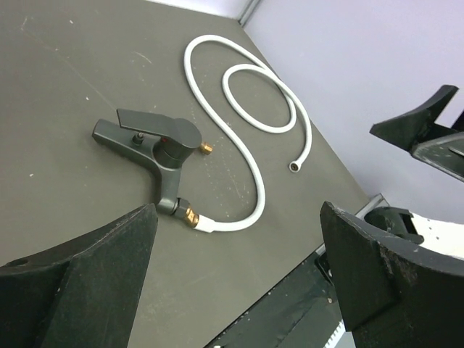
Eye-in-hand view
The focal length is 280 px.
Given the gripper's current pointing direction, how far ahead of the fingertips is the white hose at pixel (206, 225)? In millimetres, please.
133 millimetres
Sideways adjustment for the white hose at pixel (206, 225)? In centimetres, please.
Left by 4.5 centimetres
